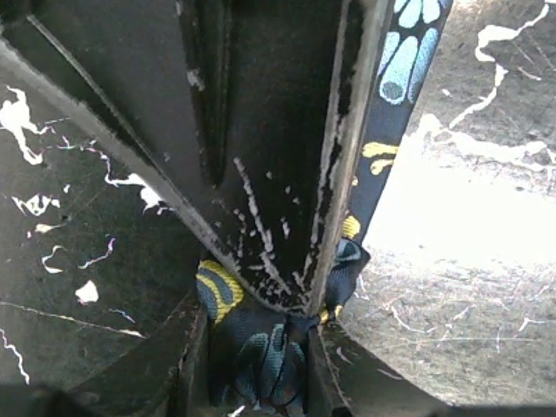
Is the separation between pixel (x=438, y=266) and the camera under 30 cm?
Yes
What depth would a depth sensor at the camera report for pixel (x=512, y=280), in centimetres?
15.5 cm
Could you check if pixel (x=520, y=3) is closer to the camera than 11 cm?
No
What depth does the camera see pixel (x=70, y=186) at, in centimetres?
15.8 cm
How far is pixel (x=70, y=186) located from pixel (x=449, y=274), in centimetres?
11.3 cm
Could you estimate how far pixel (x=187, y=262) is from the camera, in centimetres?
15.7 cm
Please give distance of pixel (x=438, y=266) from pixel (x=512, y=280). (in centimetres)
2.2 cm
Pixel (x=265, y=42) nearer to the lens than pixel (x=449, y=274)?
Yes
